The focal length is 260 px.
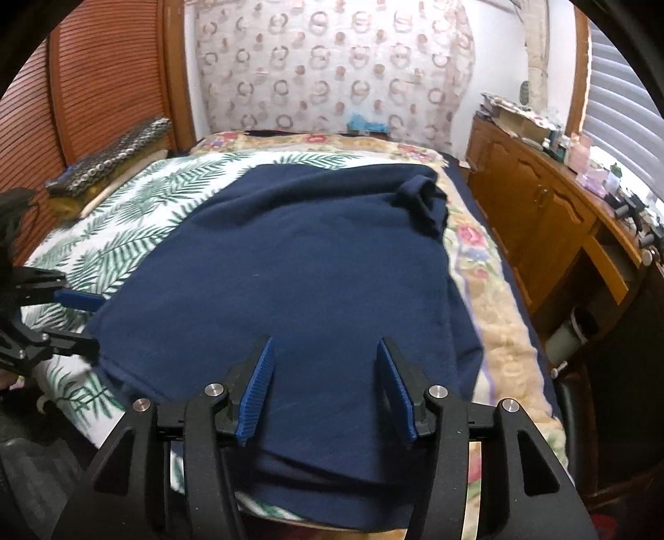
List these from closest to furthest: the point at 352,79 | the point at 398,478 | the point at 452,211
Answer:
the point at 398,478 < the point at 452,211 < the point at 352,79

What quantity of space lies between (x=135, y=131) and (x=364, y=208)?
57.1 cm

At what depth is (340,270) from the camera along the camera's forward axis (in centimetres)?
18.5

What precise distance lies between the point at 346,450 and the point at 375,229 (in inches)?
6.76

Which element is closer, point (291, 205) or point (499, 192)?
point (291, 205)

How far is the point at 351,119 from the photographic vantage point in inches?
71.02

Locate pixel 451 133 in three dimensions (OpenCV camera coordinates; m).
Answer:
(1.062, -1.198, 1.718)

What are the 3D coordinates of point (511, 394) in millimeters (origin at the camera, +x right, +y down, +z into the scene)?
(360, 229, 356)

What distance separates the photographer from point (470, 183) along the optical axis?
1.80m

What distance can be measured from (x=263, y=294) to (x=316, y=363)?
2.58 inches

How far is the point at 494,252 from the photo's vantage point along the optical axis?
67.1 cm

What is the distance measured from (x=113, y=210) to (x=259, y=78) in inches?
79.04

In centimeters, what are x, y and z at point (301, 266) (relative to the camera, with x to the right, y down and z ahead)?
(-1.8, -0.7, 19.1)

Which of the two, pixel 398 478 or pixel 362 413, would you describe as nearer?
pixel 398 478

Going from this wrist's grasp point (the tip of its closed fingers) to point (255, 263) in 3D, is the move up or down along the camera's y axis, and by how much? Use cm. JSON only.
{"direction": "up", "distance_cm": 4.7}

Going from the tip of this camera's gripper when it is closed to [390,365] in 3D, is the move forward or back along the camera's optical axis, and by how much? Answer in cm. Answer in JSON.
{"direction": "back", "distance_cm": 3.7}

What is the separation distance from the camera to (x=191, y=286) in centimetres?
17.9

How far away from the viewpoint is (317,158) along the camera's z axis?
1.294ft

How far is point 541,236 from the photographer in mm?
906

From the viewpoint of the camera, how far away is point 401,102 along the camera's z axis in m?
1.62

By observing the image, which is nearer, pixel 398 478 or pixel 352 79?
pixel 398 478

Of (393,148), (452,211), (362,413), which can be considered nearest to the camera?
(362,413)

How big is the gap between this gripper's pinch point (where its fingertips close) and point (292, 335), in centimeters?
2.8

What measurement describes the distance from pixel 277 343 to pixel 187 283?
9.6 cm

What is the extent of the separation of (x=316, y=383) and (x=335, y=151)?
1270mm

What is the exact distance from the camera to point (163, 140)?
1.510 ft

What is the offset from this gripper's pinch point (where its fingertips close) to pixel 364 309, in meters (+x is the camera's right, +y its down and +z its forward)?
(0.023, -0.016, 0.029)
